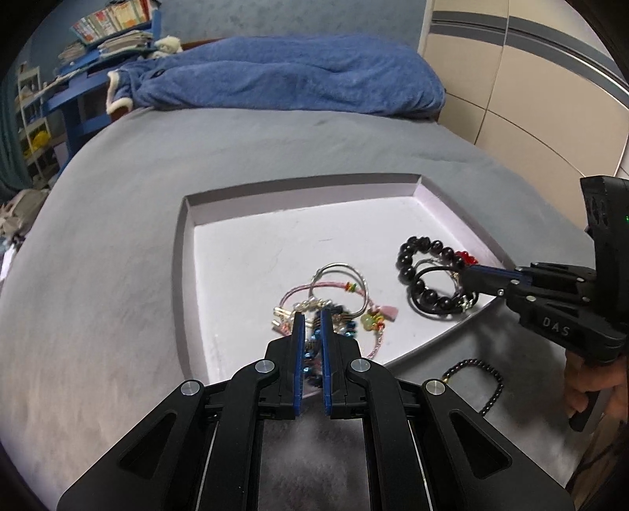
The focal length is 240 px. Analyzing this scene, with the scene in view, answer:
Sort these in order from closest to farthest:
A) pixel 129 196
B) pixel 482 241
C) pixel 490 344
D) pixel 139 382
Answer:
1. pixel 139 382
2. pixel 490 344
3. pixel 482 241
4. pixel 129 196

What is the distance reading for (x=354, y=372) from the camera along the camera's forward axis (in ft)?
0.232

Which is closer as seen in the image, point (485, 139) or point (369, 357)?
point (369, 357)

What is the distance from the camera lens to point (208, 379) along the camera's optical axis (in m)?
0.123

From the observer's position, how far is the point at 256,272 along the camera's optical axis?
19.0cm

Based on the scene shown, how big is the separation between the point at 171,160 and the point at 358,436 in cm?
45.0

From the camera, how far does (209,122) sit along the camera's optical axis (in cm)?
51.7

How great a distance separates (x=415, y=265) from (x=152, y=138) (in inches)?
23.43

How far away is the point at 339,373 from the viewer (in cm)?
7.3

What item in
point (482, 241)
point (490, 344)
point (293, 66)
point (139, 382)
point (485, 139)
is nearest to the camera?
point (139, 382)

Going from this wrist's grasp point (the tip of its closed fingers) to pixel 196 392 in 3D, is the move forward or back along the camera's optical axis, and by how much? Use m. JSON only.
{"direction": "back", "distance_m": 0.073}

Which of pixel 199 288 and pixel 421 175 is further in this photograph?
pixel 421 175

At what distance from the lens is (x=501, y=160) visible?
1029 mm

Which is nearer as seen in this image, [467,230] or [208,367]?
[208,367]

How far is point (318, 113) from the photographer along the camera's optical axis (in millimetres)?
668

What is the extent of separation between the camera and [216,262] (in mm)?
192

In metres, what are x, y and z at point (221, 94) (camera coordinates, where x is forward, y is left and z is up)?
(0.667, 0.333, 0.590)

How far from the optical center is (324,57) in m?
0.753

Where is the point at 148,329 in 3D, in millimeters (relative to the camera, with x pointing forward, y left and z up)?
(143, 123, -51)

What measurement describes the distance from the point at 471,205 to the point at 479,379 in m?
0.307

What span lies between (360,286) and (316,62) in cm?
100.1

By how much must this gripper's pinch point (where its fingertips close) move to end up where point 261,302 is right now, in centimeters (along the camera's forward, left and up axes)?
(4.1, 3.8, 0.4)

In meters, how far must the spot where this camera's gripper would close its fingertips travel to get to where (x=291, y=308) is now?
0.044

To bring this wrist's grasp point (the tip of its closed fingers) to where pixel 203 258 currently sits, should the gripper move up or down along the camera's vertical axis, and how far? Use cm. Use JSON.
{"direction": "up", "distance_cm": 3.6}

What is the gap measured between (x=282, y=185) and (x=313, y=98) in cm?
73.9

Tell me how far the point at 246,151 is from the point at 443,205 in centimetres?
32.2

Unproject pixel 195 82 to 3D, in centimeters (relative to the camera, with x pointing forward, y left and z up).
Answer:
(61.8, 42.7, 63.7)
